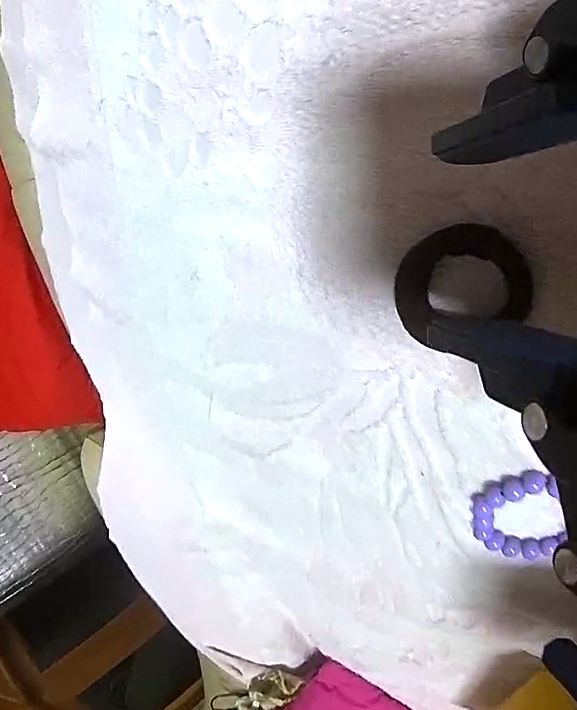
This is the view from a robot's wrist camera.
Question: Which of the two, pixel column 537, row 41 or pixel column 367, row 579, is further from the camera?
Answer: pixel column 367, row 579

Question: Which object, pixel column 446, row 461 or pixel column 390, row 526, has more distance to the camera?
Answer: pixel column 390, row 526

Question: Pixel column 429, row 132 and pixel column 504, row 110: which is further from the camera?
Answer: pixel column 429, row 132

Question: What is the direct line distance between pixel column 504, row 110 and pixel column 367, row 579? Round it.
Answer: 13 inches

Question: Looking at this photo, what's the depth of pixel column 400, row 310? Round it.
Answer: 7 inches

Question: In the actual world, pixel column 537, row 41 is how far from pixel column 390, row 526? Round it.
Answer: 10 inches

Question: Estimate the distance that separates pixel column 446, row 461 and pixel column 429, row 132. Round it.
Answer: 5 inches

